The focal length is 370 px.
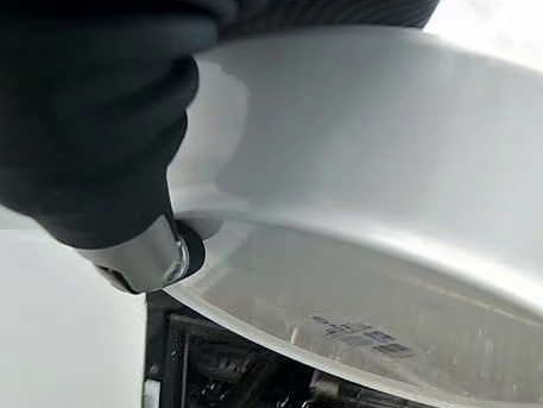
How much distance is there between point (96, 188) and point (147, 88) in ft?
0.071

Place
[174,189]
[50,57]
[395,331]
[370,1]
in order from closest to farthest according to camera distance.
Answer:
[50,57] < [370,1] < [174,189] < [395,331]

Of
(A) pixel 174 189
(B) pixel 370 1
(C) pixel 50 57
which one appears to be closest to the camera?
(C) pixel 50 57

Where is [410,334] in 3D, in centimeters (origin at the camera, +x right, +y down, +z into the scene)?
(8.5, 8.0, 23.4)

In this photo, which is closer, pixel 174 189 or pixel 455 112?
pixel 455 112

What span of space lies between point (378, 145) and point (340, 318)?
179mm

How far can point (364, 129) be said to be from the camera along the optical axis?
0.082 meters

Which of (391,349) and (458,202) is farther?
(391,349)

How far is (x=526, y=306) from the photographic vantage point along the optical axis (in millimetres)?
82

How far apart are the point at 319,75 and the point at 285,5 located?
0.016 m

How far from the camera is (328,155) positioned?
0.084 metres

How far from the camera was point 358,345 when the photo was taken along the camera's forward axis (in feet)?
0.832

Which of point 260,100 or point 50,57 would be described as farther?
point 260,100

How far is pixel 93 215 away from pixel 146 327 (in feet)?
1.002

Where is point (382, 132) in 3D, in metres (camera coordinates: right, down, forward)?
(0.024, -0.016, 0.082)

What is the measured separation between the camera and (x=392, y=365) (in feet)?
0.840

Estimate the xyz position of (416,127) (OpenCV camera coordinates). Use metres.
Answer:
(0.031, -0.016, 0.080)

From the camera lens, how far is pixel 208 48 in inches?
2.43

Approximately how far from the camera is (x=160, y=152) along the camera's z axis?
7.0cm

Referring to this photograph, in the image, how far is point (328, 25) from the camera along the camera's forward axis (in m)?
0.085

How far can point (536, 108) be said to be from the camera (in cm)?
7.7

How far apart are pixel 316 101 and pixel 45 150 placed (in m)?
0.055

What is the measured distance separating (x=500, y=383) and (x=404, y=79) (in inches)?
8.48
